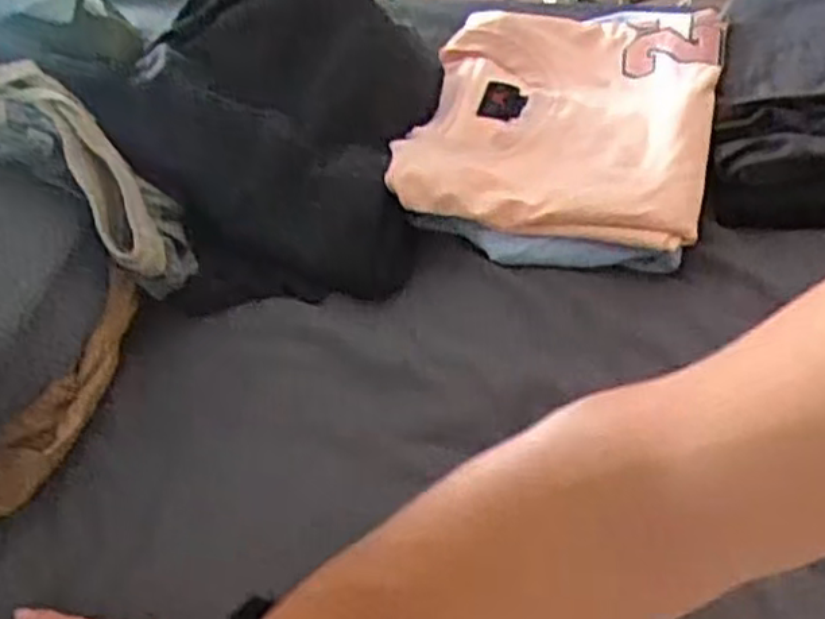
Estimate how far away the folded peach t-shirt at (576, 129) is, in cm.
81.2
